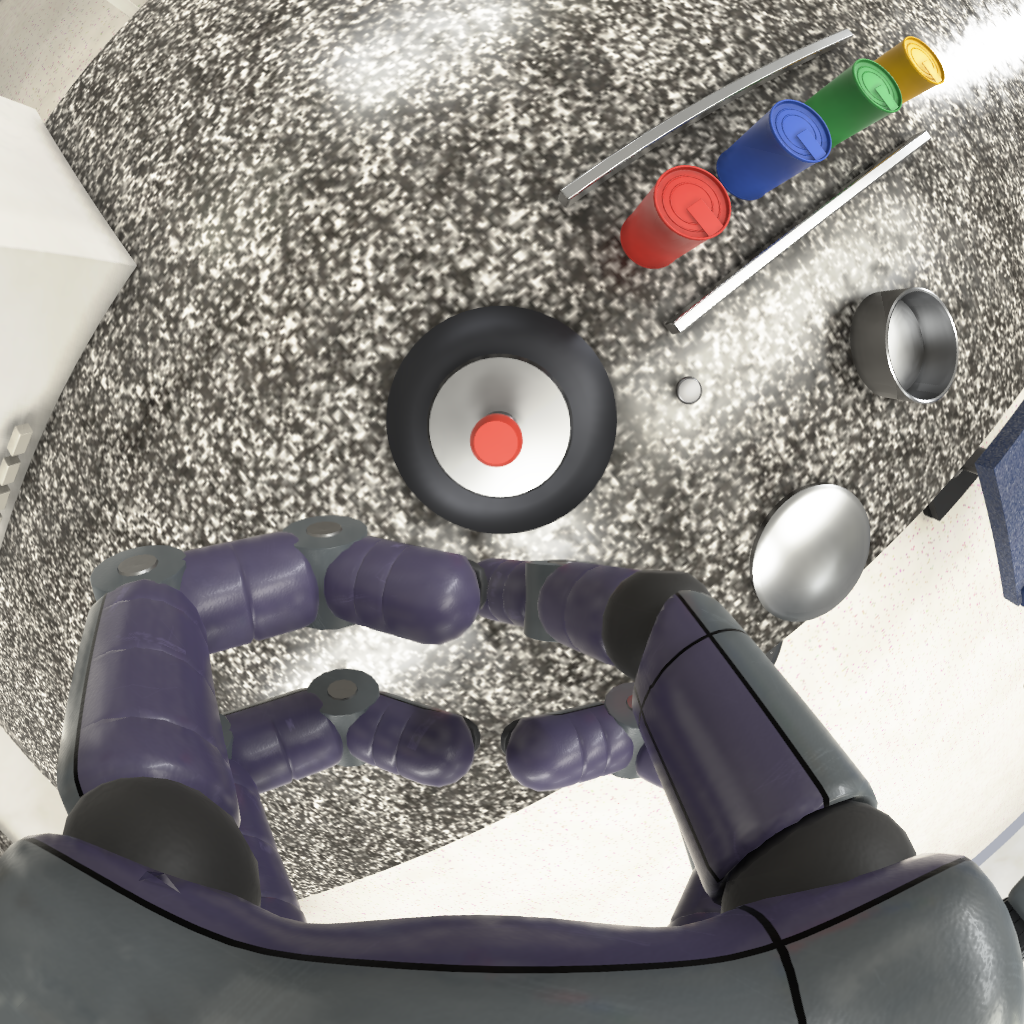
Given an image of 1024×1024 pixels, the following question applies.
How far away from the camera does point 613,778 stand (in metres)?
1.698

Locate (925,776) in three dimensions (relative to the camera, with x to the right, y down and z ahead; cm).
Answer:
(231.5, 148.1, 182.3)

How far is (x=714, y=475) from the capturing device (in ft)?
1.395

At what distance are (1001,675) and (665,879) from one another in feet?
6.934

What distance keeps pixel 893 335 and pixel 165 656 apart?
1.883 feet

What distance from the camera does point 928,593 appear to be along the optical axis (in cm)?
148.4

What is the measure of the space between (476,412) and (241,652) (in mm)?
380

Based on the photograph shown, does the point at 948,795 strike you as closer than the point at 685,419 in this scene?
No

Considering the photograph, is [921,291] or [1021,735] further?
[1021,735]

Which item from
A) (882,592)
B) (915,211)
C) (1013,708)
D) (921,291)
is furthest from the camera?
(1013,708)

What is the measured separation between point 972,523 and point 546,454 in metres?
2.102

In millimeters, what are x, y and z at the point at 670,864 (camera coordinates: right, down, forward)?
(762, 1695, 1896)

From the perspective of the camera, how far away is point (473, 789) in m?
0.536

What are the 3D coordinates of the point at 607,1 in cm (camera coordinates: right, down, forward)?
(9.1, -48.9, 29.0)

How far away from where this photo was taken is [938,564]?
1.448 meters

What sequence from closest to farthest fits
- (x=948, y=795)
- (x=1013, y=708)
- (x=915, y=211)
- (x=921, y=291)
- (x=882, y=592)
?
1. (x=921, y=291)
2. (x=915, y=211)
3. (x=882, y=592)
4. (x=1013, y=708)
5. (x=948, y=795)

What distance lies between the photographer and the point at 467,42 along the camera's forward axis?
30.9 cm

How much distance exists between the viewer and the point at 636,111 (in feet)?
1.084

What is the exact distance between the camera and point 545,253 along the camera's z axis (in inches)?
14.67

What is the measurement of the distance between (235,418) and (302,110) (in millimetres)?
304

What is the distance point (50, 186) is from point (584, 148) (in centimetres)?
53.8

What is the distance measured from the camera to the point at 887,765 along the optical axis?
5.781ft

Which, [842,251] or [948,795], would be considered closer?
[842,251]
